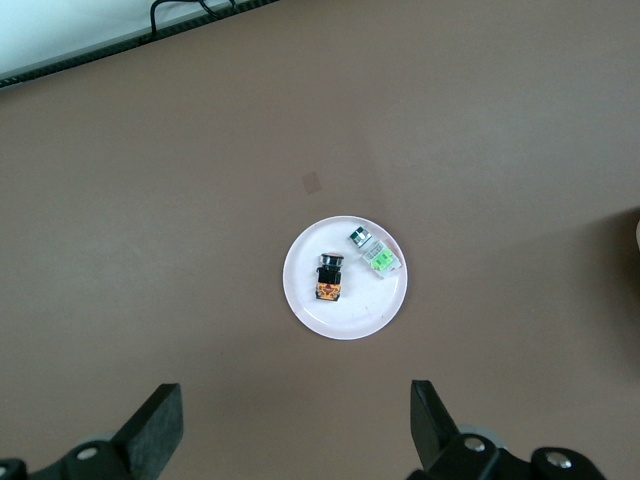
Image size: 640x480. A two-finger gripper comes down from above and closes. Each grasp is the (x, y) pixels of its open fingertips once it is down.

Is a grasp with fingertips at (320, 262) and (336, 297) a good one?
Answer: No

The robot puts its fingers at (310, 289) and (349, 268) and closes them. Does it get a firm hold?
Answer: Yes

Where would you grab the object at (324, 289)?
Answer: [[308, 274], [347, 278]]

